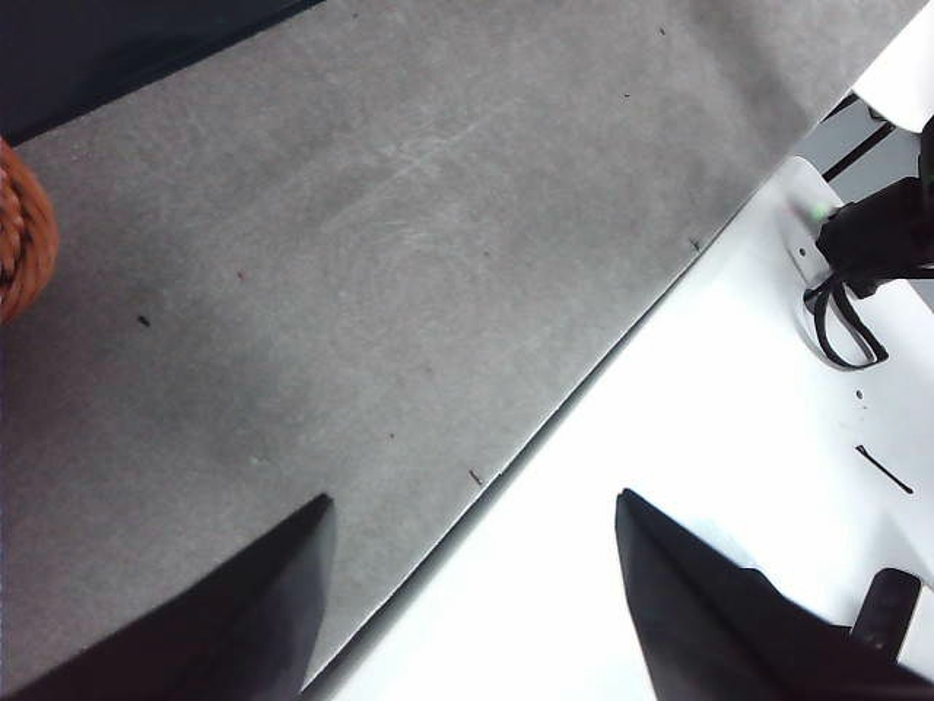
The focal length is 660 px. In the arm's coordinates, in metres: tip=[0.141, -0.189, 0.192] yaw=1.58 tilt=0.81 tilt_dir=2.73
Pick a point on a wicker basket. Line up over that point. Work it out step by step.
Wicker basket: pixel (26, 218)
Going straight down, the gripper lands at: (312, 564)
Offset right in the image ≈ -0.107 m
Offset up in the image ≈ 0.094 m
Image right, in the arm's axes = (cos(yaw), sin(yaw)) = (cos(1.58), sin(1.58)) = (-0.009, 1.000)
Image up, in the arm's axes = (-sin(yaw), cos(yaw)) = (-1.000, -0.009)
Move = offset right × image right + offset up × image up = -0.107 × (-0.009, 1.000) + 0.094 × (-1.000, -0.009) = (-0.093, -0.108) m
New position = tip + move = (0.141, -0.189) + (-0.093, -0.108) = (0.048, -0.297) m
Length of the move = √((-0.093)² + (-0.108)²) = 0.143 m
Lined up before the move (within 0.02 m)? 0.143 ≥ 0.02, so no
